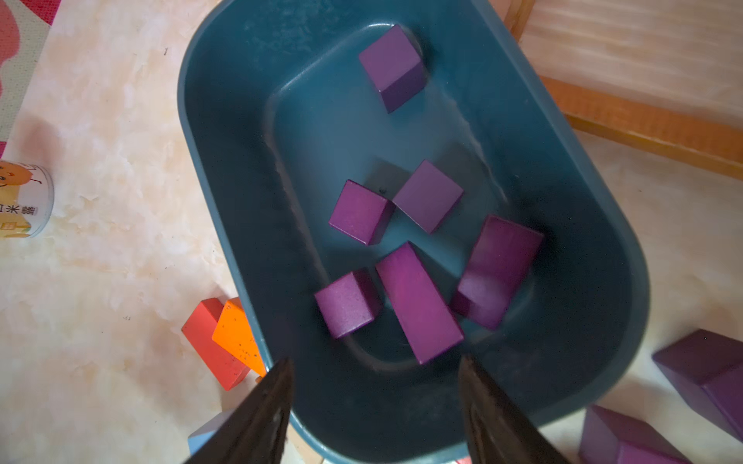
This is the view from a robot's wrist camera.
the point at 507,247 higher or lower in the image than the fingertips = Higher.
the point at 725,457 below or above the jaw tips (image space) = Below.
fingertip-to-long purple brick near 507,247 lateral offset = Right: 3 in.
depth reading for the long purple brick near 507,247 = 6 in.
